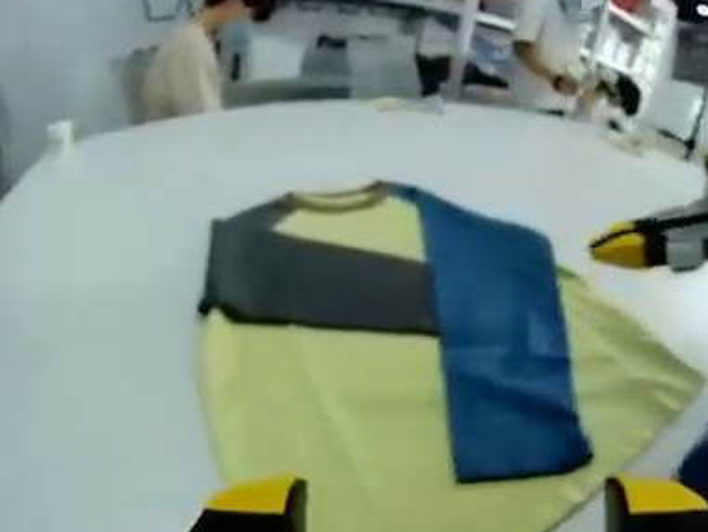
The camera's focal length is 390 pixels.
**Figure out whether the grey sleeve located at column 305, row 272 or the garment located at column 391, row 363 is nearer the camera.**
the garment

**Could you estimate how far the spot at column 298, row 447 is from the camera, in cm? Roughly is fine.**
~21 cm

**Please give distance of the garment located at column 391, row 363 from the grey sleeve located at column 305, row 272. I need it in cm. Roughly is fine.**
~13 cm

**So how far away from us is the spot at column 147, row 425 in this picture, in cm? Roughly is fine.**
~22 cm

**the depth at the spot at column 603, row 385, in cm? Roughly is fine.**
~24 cm

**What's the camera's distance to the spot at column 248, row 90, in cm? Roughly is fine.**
~207 cm

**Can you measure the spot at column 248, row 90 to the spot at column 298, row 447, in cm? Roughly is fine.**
~225 cm

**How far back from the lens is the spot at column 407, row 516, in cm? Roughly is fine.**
~17 cm

